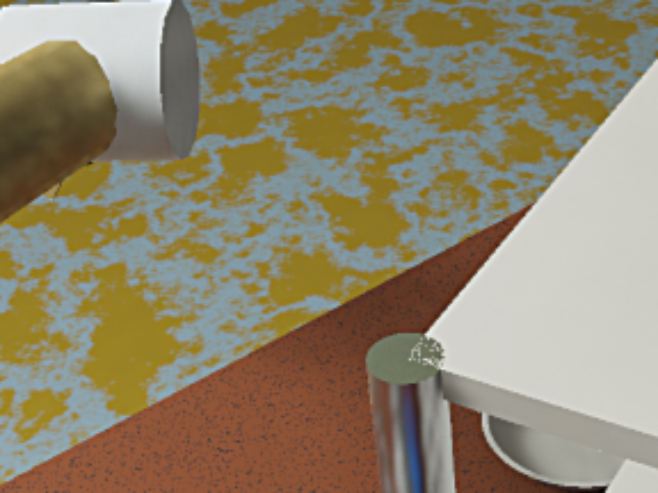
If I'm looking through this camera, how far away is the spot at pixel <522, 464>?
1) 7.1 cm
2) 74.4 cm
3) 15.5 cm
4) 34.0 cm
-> 2)
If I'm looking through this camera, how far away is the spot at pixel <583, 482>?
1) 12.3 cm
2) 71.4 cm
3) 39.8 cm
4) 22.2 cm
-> 2)
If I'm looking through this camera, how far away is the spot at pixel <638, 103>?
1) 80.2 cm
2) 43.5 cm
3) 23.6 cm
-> 2)
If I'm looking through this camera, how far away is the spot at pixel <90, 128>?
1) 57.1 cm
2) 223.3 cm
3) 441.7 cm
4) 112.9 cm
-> 1)
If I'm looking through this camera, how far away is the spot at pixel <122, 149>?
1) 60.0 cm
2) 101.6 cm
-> 1)
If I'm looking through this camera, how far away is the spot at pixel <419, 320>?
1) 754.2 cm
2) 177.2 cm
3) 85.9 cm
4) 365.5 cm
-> 3)
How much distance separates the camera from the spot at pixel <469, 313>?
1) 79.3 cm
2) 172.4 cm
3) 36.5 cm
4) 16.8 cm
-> 3)
